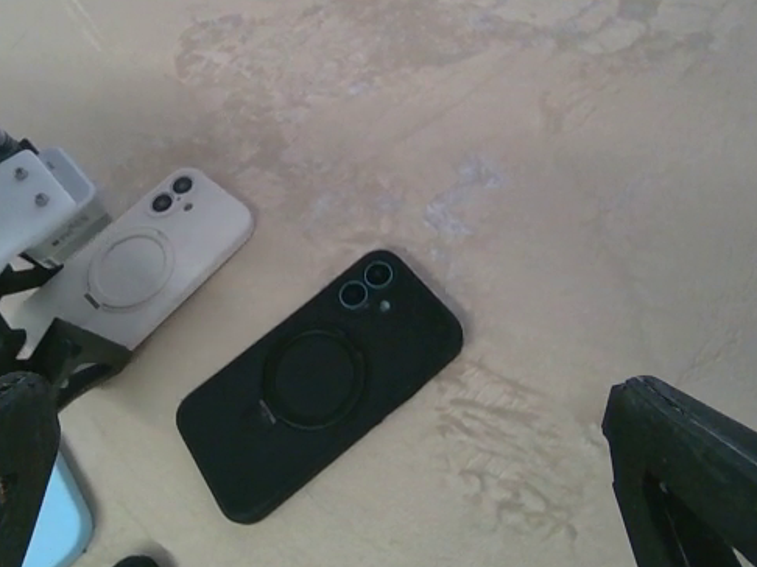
Input: I'd like the real length of the black case at [310, 388], please. Report lengths in inches.
Output: 5.8
Input: How wide is the black case at [310, 388] from the gripper's point of view in inches?
Output: 3.0
Input: Please determine how far apart the black case at [310, 388] and the light blue case at [64, 527] are. Report lengths in inches.
Output: 5.7
